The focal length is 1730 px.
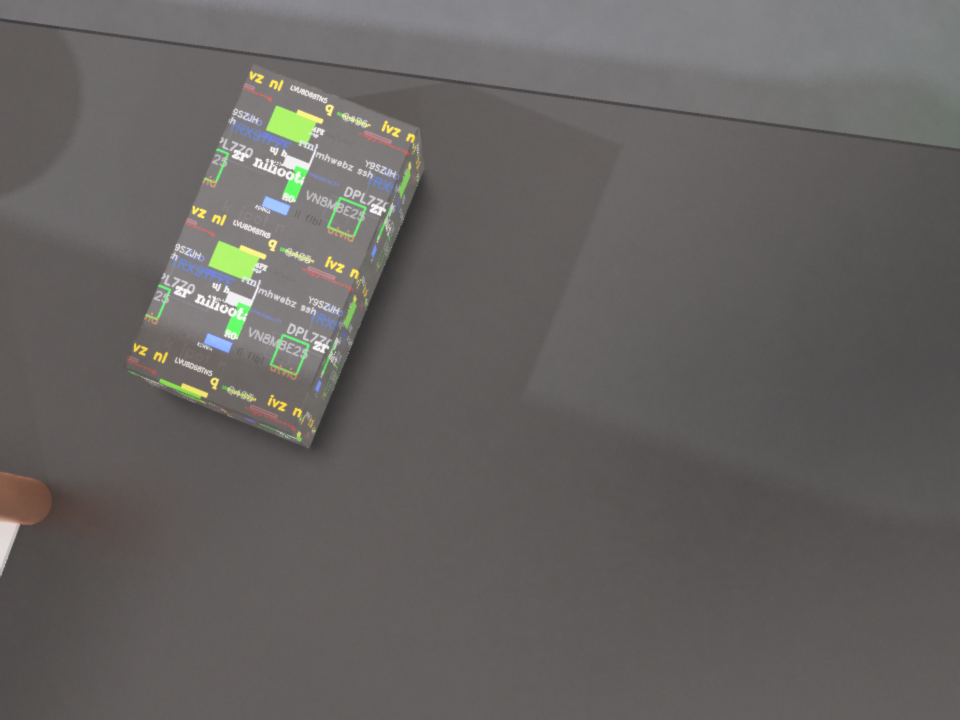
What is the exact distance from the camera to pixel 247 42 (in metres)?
1.385

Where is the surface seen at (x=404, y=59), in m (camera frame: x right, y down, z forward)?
(-0.060, -0.240, 1.384)

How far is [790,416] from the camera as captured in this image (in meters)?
0.727

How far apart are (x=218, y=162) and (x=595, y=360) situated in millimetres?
178

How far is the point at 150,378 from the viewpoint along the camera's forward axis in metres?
0.659

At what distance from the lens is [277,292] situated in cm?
66.3

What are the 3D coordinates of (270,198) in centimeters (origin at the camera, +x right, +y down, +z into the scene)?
(-8.1, -6.2, 66.7)

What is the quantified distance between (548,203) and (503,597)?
16.7 centimetres

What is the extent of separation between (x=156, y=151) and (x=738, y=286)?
0.834ft

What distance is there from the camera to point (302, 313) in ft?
2.171

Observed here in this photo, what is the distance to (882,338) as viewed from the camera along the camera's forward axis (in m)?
0.731

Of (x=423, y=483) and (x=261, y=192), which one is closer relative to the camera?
(x=261, y=192)

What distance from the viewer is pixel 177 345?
660 mm

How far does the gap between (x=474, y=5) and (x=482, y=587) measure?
2.529 feet

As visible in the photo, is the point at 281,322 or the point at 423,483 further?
the point at 423,483

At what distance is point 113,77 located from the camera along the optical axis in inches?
29.27

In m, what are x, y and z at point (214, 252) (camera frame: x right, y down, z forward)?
(-0.102, -0.041, 0.665)

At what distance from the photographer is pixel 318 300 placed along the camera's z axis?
0.662 meters

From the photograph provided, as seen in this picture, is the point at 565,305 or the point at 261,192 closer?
the point at 261,192

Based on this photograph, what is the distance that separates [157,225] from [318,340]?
117 mm

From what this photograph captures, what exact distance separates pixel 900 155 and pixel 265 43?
0.752m
